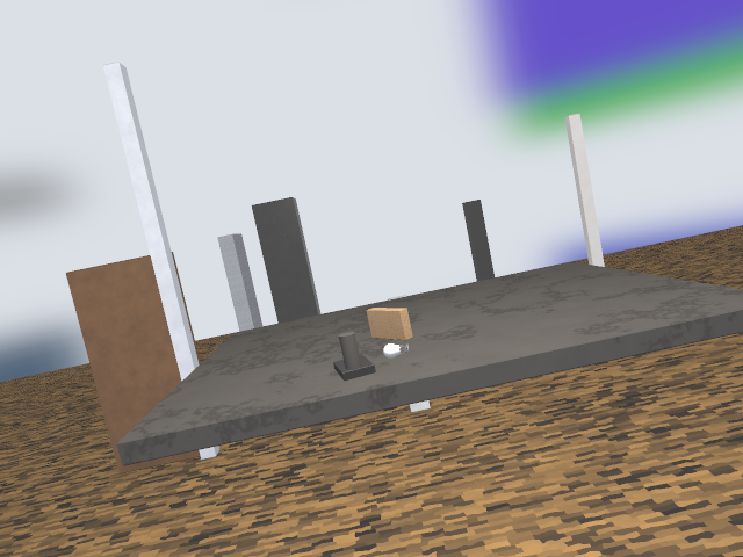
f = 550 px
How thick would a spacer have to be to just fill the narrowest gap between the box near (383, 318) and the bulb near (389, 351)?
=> About 8.2 centimeters
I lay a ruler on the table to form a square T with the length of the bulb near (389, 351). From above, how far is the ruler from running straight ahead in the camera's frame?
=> About 7 deg
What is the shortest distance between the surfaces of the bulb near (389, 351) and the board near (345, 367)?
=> About 2.6 centimeters
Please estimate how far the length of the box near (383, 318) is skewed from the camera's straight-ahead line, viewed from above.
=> About 36 deg
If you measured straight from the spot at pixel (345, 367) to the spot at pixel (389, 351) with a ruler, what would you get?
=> About 7.1 centimeters
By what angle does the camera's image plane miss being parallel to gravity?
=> About 6 deg
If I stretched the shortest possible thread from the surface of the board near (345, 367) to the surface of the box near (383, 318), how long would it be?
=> About 10.0 centimeters
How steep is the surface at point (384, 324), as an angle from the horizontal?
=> About 90 deg
